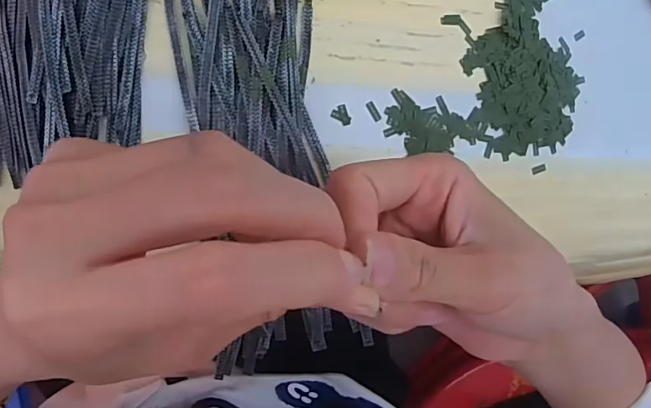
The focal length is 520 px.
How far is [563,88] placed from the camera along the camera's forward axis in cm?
29.2

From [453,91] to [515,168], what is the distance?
2.37 inches

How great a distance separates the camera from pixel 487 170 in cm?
28.4

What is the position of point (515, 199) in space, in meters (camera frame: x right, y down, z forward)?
(0.110, 0.001, 0.289)

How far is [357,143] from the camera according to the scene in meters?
0.262

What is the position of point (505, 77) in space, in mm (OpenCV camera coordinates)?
(104, -68, 278)

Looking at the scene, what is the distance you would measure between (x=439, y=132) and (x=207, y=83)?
0.125m

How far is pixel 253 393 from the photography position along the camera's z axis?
1.102 feet

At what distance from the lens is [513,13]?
279mm

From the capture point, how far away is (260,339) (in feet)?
0.826

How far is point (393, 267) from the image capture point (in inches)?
5.59

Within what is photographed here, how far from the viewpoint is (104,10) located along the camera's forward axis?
0.210 m

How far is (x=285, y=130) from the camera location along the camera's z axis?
23.9 cm

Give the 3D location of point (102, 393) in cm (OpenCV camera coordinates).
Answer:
(-17.5, 16.4, 37.9)
